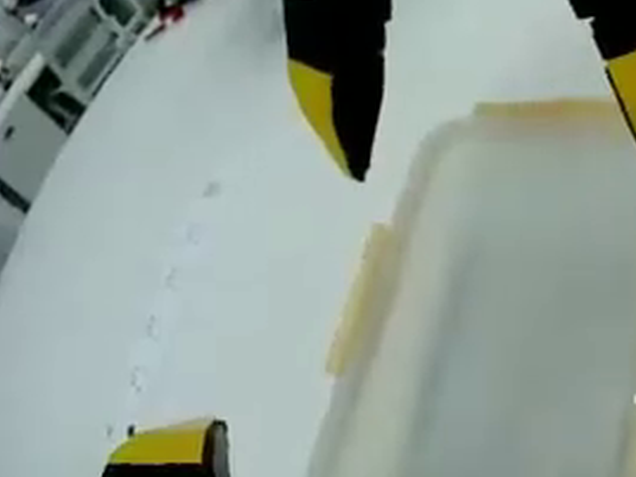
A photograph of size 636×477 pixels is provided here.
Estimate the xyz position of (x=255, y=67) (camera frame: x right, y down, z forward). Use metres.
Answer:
(-0.073, -0.172, 0.505)

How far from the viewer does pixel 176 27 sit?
0.796m

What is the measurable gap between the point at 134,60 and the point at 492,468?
88.0cm

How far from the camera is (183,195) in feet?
1.485

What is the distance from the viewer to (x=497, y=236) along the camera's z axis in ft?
0.797

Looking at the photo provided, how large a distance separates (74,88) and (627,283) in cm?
280.9

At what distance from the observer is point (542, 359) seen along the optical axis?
20.0cm

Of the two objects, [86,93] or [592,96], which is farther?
[86,93]

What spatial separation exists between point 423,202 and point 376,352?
8.9 cm

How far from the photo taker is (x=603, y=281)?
19.7 centimetres

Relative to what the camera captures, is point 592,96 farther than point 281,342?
No

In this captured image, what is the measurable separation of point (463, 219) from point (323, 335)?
101mm

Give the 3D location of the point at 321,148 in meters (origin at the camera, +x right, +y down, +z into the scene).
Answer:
(0.002, -0.064, 0.363)

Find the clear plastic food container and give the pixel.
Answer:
(506, 354)

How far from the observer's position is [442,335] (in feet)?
0.772

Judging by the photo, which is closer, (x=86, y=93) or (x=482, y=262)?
(x=482, y=262)

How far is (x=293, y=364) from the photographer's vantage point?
28.3 cm

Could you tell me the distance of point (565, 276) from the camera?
21.0cm
